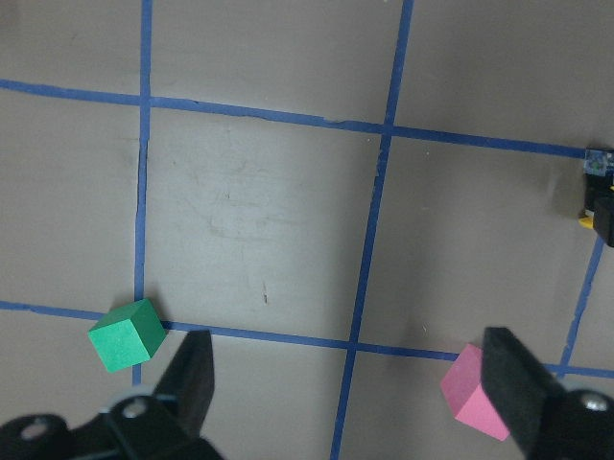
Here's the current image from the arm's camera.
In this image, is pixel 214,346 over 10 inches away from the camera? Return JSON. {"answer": true}
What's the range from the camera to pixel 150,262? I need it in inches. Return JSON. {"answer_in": 18.8}
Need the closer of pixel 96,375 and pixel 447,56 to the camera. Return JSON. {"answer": "pixel 447,56"}
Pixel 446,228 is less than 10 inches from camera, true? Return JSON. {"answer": false}
